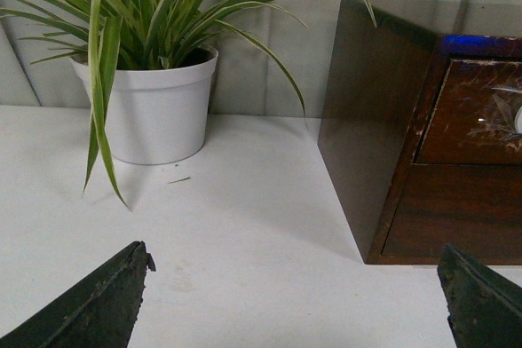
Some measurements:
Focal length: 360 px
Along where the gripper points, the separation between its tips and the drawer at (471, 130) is 16.4 cm.
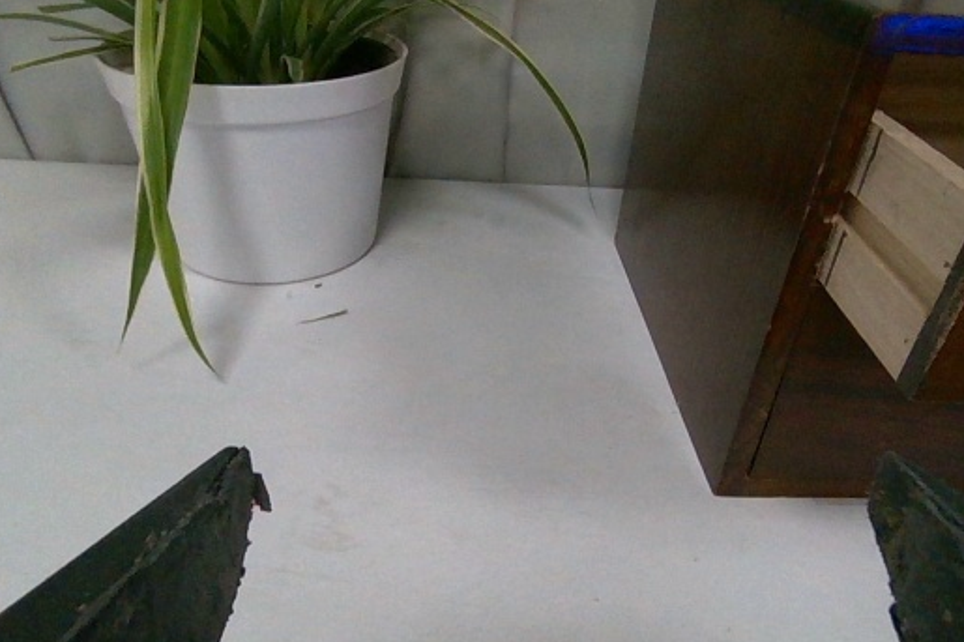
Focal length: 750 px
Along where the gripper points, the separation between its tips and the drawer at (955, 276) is 10.1 cm.
